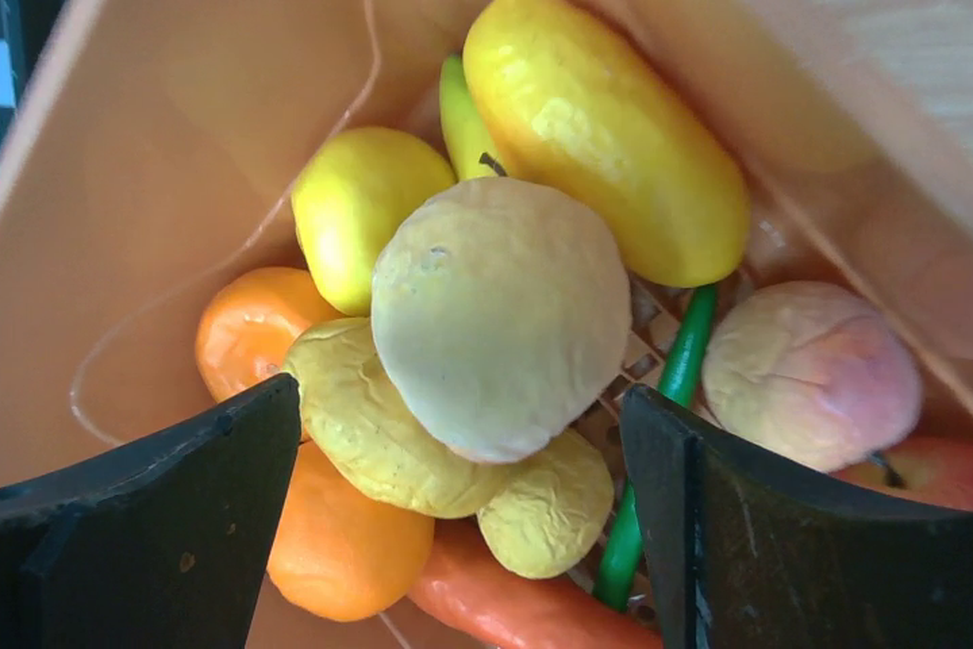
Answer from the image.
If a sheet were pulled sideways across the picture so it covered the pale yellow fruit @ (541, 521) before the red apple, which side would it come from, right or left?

left

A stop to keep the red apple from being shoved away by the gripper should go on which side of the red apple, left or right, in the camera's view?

right

